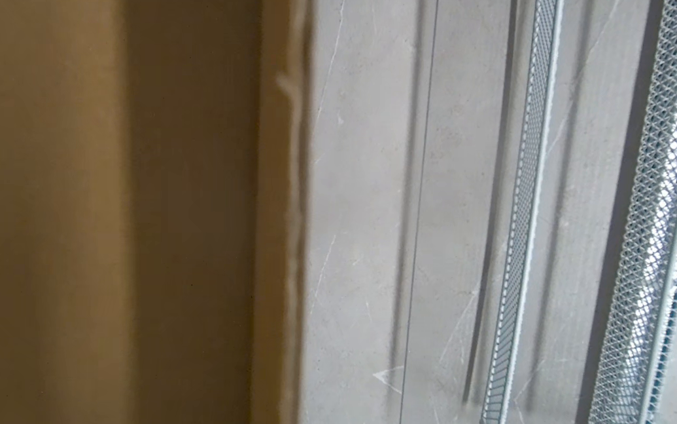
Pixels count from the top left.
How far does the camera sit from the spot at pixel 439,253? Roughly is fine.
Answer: Along the camera's viewing axis, the spot at pixel 439,253 is 18 inches out.
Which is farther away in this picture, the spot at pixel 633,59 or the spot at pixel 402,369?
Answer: Comparing the spot at pixel 402,369 and the spot at pixel 633,59, the more distant object is the spot at pixel 402,369.
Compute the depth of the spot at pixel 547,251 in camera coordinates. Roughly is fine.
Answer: From the viewpoint of this photo, the spot at pixel 547,251 is 18 inches away.
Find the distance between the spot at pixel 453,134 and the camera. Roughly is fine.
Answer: In this image, the depth of the spot at pixel 453,134 is roughly 17 inches.
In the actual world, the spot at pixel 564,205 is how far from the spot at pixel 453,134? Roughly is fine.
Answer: The estimated distance from the spot at pixel 453,134 to the spot at pixel 564,205 is 4 inches.
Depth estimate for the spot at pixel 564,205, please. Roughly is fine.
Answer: The range from the camera to the spot at pixel 564,205 is 17 inches.
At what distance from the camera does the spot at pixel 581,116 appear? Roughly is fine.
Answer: The distance from the camera to the spot at pixel 581,116 is 17 inches.
